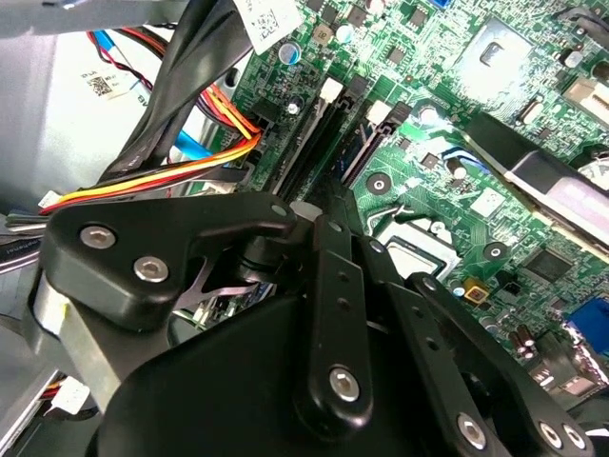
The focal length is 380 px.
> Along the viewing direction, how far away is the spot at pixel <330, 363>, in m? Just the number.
0.068
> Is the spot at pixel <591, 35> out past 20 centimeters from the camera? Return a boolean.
false
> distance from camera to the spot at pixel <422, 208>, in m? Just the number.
0.190
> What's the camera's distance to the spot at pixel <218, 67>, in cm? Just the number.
9.9
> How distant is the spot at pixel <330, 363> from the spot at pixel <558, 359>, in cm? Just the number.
21.6
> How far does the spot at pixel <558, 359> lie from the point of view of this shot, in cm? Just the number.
22.0
